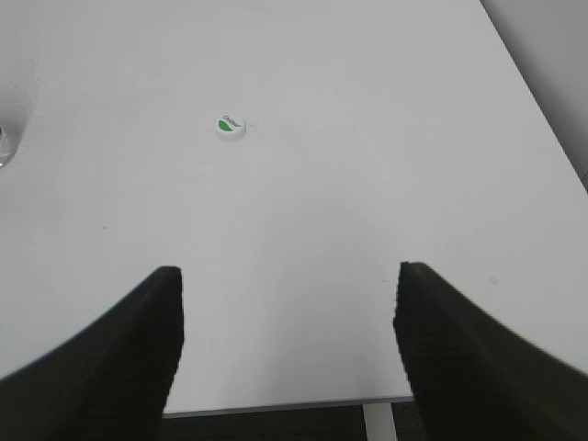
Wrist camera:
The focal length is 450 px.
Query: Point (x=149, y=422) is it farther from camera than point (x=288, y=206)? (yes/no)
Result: no
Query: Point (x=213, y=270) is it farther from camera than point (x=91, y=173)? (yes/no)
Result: no
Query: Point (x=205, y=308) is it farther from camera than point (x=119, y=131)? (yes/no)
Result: no
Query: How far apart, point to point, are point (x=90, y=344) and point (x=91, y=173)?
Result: 16 inches
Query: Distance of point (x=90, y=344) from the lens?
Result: 3 inches
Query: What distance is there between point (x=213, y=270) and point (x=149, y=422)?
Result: 11 inches
